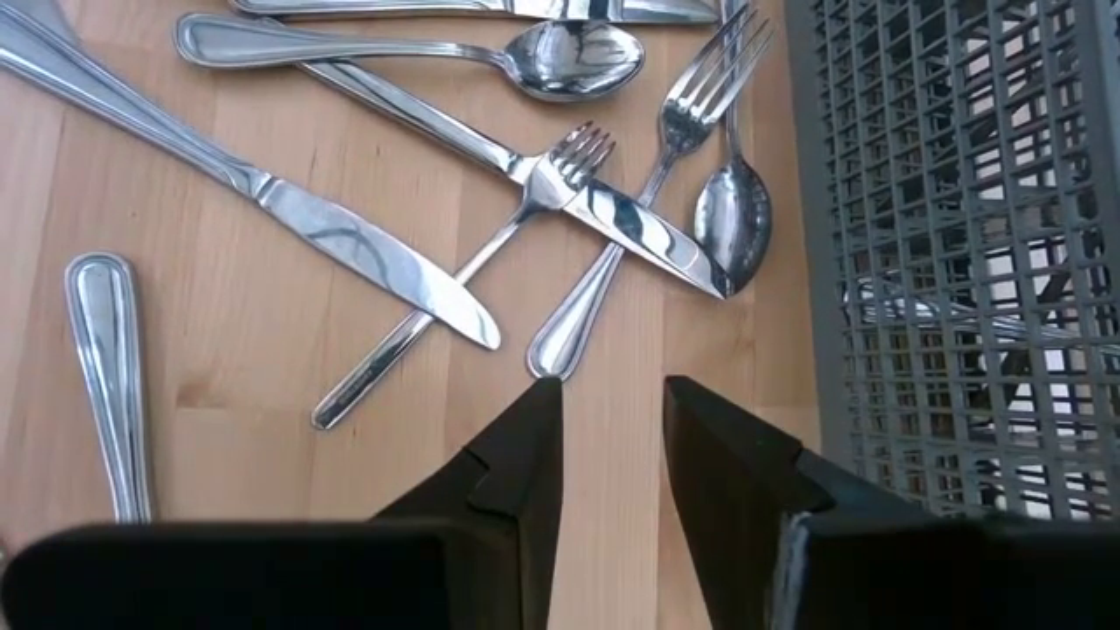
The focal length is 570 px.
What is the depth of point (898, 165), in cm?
22.6
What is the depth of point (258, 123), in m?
0.22
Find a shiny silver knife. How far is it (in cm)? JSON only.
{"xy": [41, 55], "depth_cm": 19.7}
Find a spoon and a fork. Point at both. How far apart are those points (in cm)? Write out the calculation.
Spoon: pixel (732, 219), depth ~ 26.0 cm
Fork: pixel (702, 95), depth ~ 27.1 cm
Gap across the image ~ 6.2 cm
Depth gap = 27.1 - 26.0 = 1.1 cm
Straight-line distance = sqrt(gap across the image**2 + depth gap**2) = sqrt(6.2**2 + 1.1**2) = 6.3 cm
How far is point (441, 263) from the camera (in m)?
0.23
